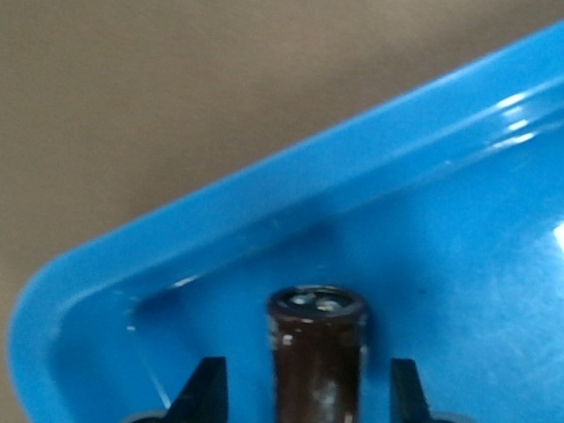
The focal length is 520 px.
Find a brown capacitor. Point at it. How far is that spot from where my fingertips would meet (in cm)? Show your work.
Where the fingertips would meet: at (306, 404), depth ≈ 16.4 cm
Brown capacitor: at (319, 398), depth ≈ 14.2 cm
Forward = object depth - fingertip depth = 14.2 - 16.4 = -2.2 cm
Right of the fingertips ≈ 0.5 cm
Down from the fingertips ≈ -1.0 cm
Total distance = √(forward² + right² + down²) = √((-2.2)² + 0.5² + (-1.0)²) = 2.5 cm
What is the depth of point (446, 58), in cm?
15.1
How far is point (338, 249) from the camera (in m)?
0.160
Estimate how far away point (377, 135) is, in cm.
12.9
